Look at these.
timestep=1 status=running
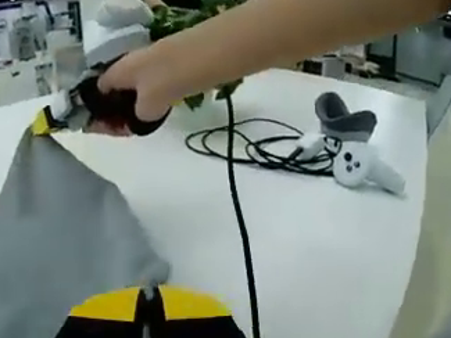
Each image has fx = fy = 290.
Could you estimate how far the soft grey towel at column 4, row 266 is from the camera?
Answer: About 24.3 cm.
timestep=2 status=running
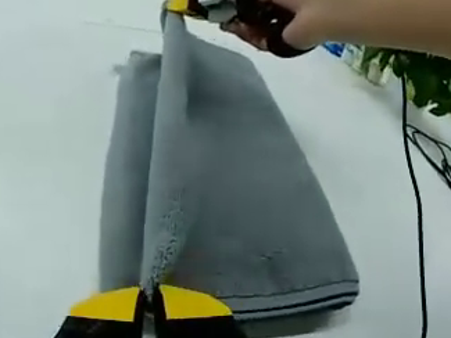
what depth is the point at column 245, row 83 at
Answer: About 36.1 cm.
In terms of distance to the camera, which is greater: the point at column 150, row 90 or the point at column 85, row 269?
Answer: The point at column 150, row 90.
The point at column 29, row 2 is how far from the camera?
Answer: About 45.5 cm.
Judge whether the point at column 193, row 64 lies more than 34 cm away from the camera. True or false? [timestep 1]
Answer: False.
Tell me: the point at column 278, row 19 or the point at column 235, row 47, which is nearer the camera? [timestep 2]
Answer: The point at column 278, row 19.
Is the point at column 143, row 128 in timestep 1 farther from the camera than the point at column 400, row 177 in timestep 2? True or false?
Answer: False.
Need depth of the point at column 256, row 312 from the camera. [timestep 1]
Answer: About 24.9 cm.
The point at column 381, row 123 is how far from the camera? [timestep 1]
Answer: About 81.2 cm.
